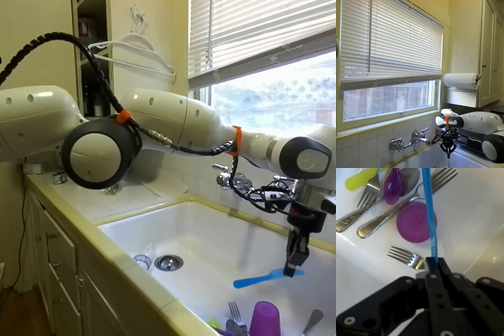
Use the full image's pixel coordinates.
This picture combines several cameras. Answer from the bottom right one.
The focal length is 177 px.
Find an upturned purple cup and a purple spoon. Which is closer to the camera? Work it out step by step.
Upturned purple cup: pixel (411, 223), depth: about 25.7 cm
Purple spoon: pixel (392, 188), depth: about 31.9 cm
Compare the depths: 25.7 < 31.9
Closer: upturned purple cup
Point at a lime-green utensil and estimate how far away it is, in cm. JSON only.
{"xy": [357, 182], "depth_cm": 33.0}
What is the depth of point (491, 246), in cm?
33.6
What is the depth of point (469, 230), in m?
0.335
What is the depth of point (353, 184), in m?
0.332
